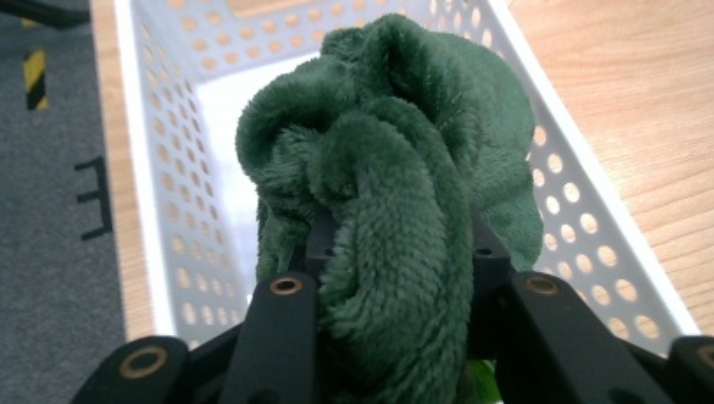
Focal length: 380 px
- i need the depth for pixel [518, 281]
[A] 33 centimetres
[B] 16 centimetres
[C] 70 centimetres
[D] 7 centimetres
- [D] 7 centimetres
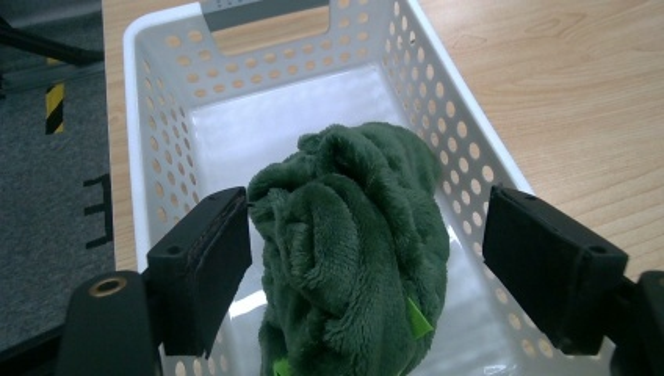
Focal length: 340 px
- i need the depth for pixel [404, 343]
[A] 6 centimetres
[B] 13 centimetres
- [B] 13 centimetres
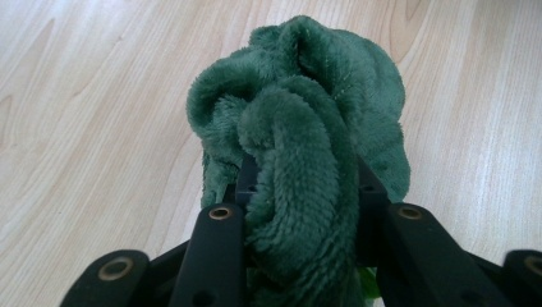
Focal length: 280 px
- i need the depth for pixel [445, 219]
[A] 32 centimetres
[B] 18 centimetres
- [B] 18 centimetres
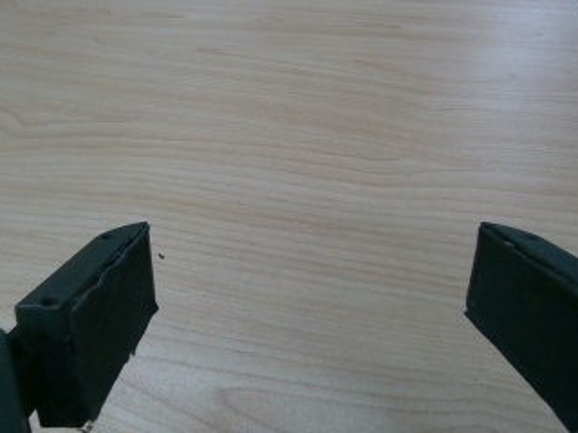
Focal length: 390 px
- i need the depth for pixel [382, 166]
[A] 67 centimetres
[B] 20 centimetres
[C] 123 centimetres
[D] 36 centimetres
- [B] 20 centimetres
